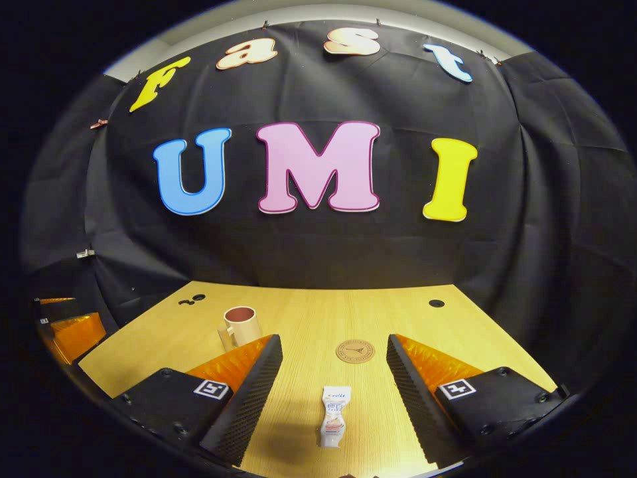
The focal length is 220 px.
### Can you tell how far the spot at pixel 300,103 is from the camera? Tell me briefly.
Estimated at 50.5cm.

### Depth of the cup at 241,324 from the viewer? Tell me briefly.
About 40.2cm.

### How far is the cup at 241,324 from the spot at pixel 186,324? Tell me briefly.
25.5cm

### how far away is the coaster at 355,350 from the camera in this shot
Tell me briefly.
42.0cm or so.

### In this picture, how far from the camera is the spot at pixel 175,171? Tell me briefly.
56.3cm from the camera.

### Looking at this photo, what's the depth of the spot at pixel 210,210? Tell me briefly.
The camera is 63.4cm from the spot at pixel 210,210.

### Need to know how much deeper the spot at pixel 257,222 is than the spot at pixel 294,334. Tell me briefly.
The gap is 14.9cm.

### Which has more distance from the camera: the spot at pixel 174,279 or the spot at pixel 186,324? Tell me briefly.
Farther: the spot at pixel 174,279

